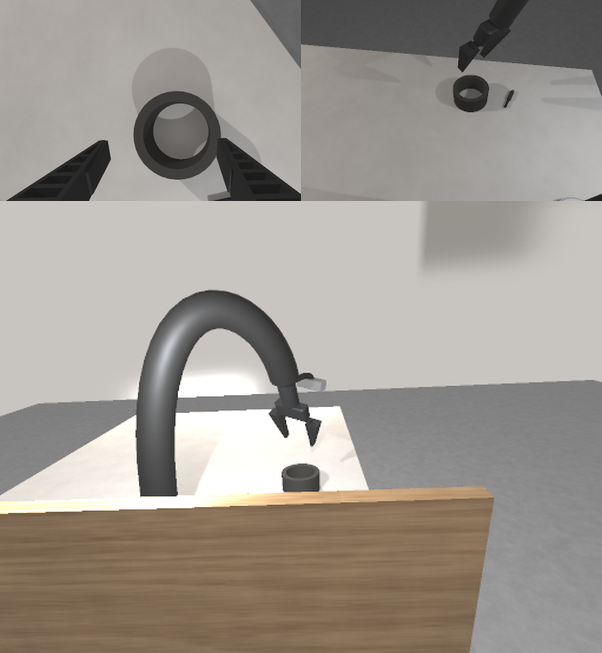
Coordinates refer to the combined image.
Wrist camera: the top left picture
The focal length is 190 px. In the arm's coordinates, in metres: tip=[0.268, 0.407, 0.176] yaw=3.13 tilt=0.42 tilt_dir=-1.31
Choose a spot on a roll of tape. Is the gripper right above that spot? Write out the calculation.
Roll of tape: at (160, 158)
Going straight down, the gripper lands at: (182, 130)
Gap right in the picture ≈ -0.026 m
Gap up in the picture ≈ -0.031 m
Picture right, in the arm's axes = (cos(yaw), sin(yaw)) = (cos(3.13), sin(3.13)) = (-1.000, 0.012)
Picture up, in the arm's axes = (-sin(yaw), cos(yaw)) = (-0.012, -1.000)
Move = gap right × picture right + gap up × picture up = -0.026 × (-1.000, 0.012) + (-0.031) × (-0.012, -1.000) = (0.026, 0.031) m
Goal = tip + move = (0.268, 0.407) + (0.026, 0.031) = (0.294, 0.438) m
Distance to move = √(0.026² + 0.031²) = 0.040 m
Lined up (within 0.02 m)? 0.040 ≥ 0.02, so no
